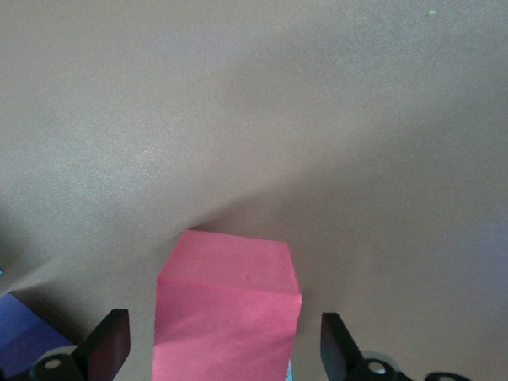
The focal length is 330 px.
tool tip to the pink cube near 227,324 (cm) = 3.2
